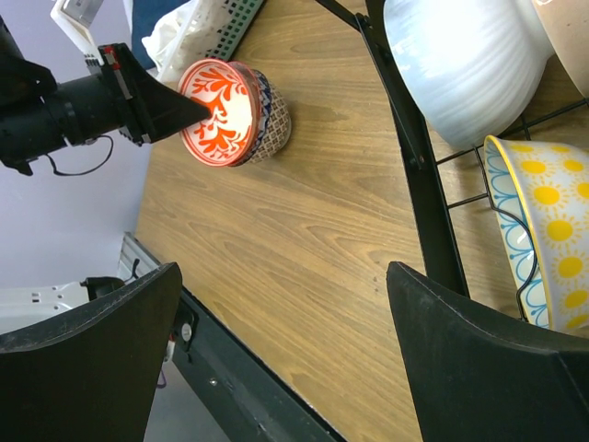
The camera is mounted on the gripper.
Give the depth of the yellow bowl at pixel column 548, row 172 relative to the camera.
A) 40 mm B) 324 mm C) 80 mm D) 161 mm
D) 161 mm
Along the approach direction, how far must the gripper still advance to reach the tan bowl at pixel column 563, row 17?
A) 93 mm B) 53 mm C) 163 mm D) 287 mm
A) 93 mm
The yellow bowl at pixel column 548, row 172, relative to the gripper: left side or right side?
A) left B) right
B) right
